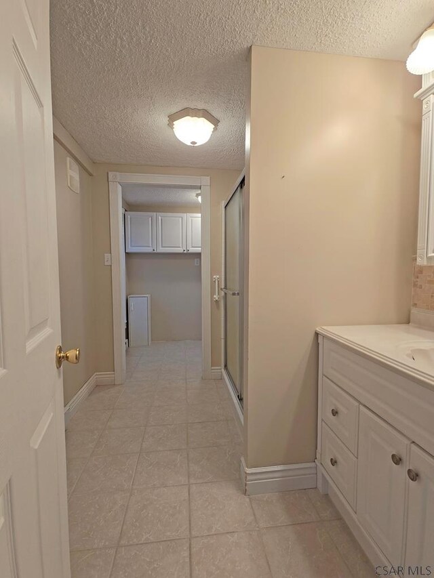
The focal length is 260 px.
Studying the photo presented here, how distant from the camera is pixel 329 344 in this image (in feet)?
4.09

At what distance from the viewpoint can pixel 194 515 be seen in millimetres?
1226

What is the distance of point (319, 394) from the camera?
134cm

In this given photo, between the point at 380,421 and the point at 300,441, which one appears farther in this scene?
the point at 300,441

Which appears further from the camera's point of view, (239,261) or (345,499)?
(239,261)

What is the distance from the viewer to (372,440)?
96 centimetres

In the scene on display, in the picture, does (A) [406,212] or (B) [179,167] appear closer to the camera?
(A) [406,212]

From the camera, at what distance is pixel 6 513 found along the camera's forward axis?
462mm

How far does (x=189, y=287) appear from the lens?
4.29 m

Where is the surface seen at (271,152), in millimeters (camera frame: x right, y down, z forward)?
(265, -665, 1252)

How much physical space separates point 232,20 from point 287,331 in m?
1.40

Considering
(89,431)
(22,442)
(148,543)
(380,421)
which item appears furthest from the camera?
(89,431)

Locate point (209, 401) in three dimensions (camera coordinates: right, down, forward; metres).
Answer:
(-0.07, 1.01, 2.31)

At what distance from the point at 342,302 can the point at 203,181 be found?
191 centimetres

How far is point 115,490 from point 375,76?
252 cm

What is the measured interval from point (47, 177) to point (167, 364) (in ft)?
9.24

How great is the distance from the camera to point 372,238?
134 cm

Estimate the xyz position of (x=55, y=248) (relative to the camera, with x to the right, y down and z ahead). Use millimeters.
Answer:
(-496, -125, 790)

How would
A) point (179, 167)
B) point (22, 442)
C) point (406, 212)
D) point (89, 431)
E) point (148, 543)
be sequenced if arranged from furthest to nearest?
point (179, 167), point (89, 431), point (406, 212), point (148, 543), point (22, 442)

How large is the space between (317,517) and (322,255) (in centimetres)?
125

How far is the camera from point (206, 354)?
2.76 m

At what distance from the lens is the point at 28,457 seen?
0.55 meters

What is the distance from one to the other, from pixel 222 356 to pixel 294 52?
2.42 m
